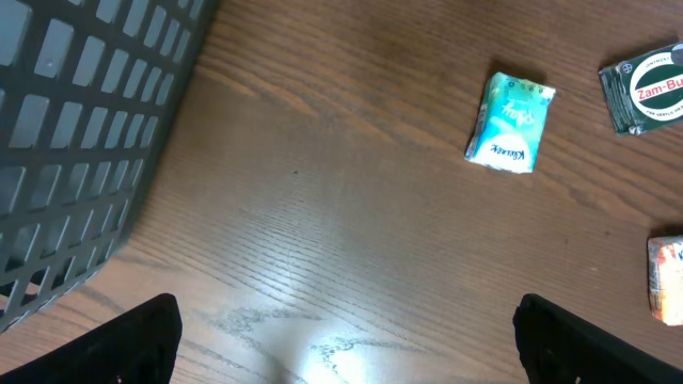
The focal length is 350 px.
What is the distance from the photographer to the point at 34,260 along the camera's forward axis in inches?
7.80

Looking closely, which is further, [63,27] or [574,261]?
[574,261]

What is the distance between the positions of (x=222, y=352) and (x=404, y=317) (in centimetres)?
18.5

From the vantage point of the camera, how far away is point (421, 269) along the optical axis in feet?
1.081

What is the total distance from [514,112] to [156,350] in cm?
29.0

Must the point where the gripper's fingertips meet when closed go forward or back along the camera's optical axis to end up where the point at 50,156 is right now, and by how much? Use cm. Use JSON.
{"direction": "forward", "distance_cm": 8.2}

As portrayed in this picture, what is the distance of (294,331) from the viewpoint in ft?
1.113

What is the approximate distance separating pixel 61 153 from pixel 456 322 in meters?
0.333

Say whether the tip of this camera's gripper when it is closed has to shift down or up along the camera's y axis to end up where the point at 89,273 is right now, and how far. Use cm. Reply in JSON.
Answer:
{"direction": "down", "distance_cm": 3.1}

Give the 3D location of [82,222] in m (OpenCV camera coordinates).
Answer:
(-0.178, 0.020, 0.233)

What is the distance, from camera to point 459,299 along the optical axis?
0.331 meters

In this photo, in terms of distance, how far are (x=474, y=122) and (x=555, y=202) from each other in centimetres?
10.6

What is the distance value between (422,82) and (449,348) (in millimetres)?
254

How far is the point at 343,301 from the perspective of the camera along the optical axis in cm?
33.5

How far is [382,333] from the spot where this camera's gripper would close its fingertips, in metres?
0.265

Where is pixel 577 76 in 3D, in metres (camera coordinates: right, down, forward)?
(0.210, -0.105, 0.310)

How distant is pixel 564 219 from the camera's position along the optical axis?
1.052 feet

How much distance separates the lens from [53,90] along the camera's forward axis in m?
0.162

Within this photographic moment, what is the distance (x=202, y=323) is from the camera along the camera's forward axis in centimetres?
34.2

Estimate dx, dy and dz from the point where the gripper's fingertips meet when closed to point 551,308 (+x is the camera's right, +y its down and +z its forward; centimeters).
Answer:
(4.9, -0.7, -1.5)

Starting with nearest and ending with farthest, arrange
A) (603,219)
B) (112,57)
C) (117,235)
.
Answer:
(112,57) → (117,235) → (603,219)

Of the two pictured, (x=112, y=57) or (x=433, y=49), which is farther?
(x=433, y=49)

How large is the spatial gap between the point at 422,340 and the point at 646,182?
0.254 metres

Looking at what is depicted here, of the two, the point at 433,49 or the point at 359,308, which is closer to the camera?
the point at 433,49

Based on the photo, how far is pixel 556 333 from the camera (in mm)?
77

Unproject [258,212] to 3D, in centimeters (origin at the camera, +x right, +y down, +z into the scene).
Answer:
(-8.2, 1.9, 33.0)

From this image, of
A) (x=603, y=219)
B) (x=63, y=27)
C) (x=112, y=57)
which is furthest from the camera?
(x=603, y=219)
